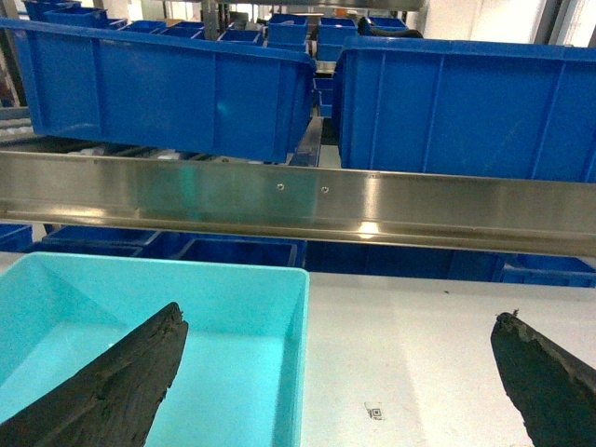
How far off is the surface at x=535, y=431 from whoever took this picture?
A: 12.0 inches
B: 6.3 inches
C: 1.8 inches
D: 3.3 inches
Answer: D
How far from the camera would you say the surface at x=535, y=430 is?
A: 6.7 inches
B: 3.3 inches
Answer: B
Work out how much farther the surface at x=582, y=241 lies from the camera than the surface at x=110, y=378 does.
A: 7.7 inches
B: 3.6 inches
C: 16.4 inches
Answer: C
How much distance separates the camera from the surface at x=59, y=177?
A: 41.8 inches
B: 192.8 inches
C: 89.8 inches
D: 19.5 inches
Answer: D
